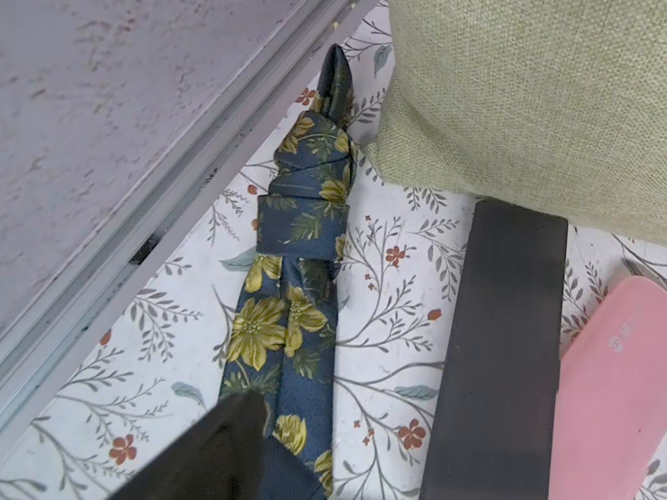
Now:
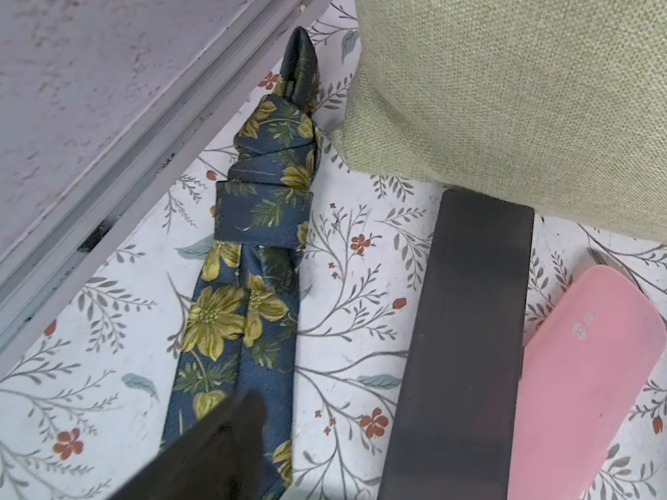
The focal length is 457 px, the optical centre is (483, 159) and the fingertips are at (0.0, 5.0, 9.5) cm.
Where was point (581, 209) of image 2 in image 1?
[617, 220]
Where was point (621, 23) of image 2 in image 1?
[660, 35]
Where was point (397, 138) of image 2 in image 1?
[430, 151]
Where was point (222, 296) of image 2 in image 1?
[264, 307]
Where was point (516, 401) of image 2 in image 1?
[553, 415]
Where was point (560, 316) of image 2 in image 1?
[595, 328]
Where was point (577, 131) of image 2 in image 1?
[613, 143]
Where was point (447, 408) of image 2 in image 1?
[483, 419]
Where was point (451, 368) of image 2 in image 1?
[486, 379]
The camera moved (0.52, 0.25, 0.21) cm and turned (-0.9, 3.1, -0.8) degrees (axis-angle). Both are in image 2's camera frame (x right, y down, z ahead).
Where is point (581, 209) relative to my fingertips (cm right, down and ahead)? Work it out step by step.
Match in image 1: (617, 220)
Lens distortion: small
With the camera's turn undone = (617, 220) rotated by (0.9, -3.1, 0.8) degrees = (590, 214)
Shift in x = 590 − 581 = 9 px, too small to triangulate
Depth ≈ 28.8 cm
Right of the camera ≈ 6.2 cm
Down from the camera ≈ 3.0 cm
Offset = (right, down, depth) − fingertips = (6.2, 3.0, 28.8) − (0.0, 5.0, 9.5) = (6.2, -2.0, 19.3) cm
Would closing now pinch that exact spot? no
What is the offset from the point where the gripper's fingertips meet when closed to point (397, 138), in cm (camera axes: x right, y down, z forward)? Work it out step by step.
Match in image 1: (430, 151)
Lens distortion: small
With the camera's turn undone = (430, 151) rotated by (0.9, -3.1, 0.8) degrees = (405, 143)
Shift in x = 405 − 397 = 8 px, too small to triangulate
Depth ≈ 30.5 cm
Right of the camera = (x − centre x) × depth ÷ focal length = (397 − 483) × 30.5 ÷ 457 = -5.7 cm
Down from the camera = (y − centre y) × depth ÷ focal length = (138 − 159) × 30.5 ÷ 457 = -1.4 cm
Offset = (right, down, depth) − fingertips = (-5.7, -1.4, 30.5) − (0.0, 5.0, 9.5) = (-5.7, -6.4, 21.0) cm
Would closing now pinch that exact spot? no
